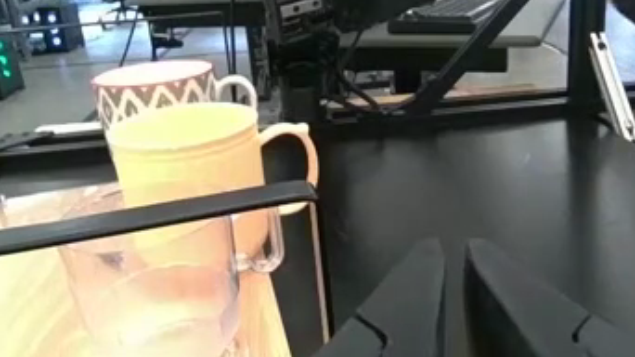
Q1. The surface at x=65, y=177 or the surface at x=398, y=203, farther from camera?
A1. surface at x=65, y=177

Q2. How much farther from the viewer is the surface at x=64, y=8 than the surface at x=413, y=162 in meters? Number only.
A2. 4.269

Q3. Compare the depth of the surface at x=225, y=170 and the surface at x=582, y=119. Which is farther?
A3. surface at x=582, y=119

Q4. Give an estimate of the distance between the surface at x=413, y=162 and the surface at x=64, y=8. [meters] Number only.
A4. 4.911

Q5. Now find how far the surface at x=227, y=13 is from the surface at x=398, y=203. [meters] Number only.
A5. 0.726

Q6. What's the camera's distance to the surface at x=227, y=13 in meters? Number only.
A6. 1.159

